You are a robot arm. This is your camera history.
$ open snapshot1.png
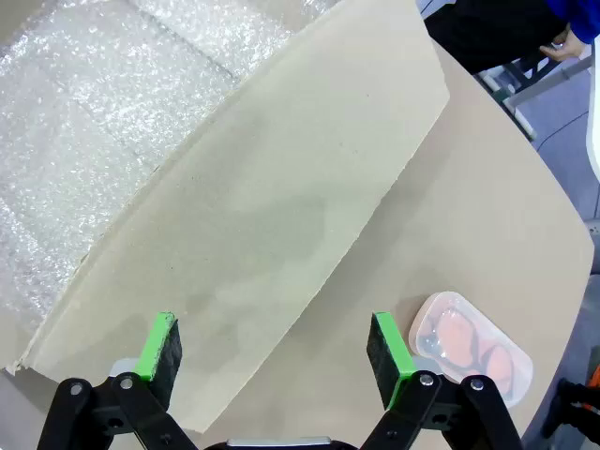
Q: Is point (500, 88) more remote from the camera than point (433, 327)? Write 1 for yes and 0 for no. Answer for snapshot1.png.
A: 1
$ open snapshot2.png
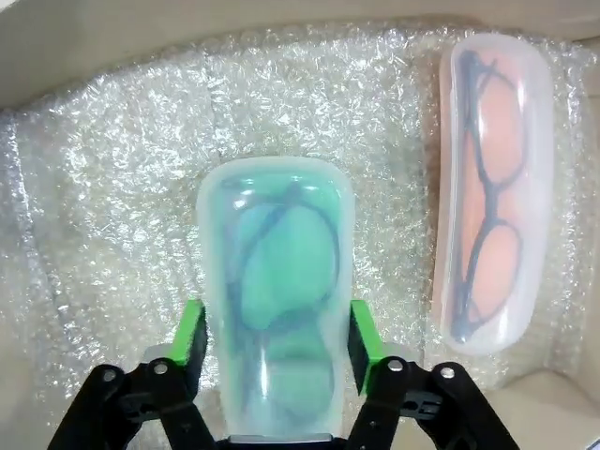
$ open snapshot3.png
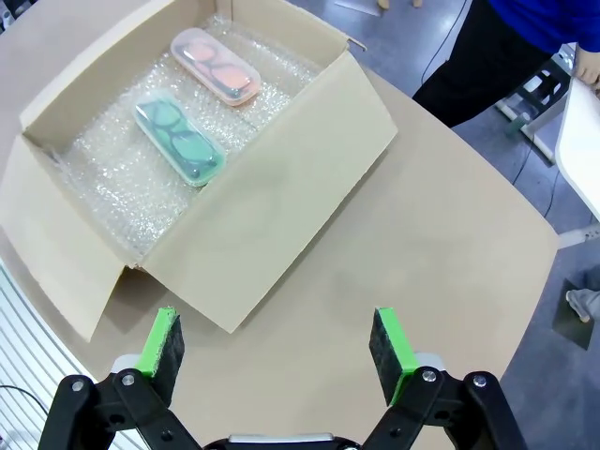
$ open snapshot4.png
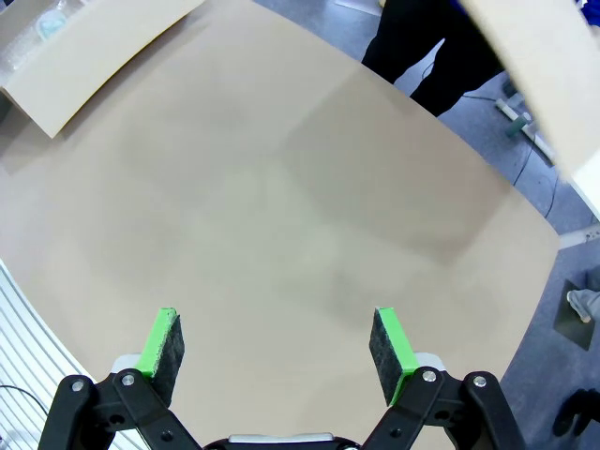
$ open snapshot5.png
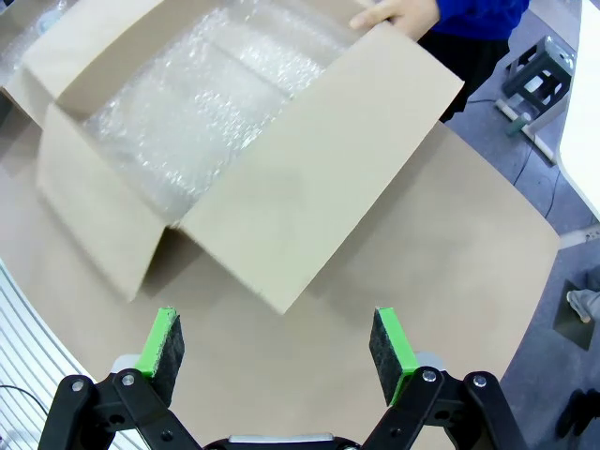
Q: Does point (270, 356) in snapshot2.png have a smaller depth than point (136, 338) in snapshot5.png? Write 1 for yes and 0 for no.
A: 1
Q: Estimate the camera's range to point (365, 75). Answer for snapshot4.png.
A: 48.8 centimetres
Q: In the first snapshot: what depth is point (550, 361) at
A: 31.7 centimetres
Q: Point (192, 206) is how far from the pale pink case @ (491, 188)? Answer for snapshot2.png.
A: 14.5 centimetres
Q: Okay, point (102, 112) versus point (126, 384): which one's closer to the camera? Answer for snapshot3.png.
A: Point (126, 384)
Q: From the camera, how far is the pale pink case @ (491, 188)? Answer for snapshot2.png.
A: 14.5 centimetres
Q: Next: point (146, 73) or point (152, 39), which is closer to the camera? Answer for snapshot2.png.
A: Point (152, 39)
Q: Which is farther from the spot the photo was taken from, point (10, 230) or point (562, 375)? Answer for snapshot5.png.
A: Point (562, 375)
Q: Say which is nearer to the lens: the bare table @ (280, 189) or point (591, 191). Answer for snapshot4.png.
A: The bare table @ (280, 189)
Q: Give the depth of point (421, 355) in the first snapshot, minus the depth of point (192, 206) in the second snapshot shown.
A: 10.6 centimetres
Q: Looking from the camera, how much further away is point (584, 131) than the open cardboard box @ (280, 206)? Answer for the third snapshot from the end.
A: 19.8 centimetres
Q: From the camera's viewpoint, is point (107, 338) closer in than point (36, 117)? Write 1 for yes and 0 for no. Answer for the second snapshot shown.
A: 0
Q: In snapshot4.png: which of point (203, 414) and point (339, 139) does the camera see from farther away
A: Point (339, 139)
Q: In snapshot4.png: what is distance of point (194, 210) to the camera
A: 39.8 centimetres
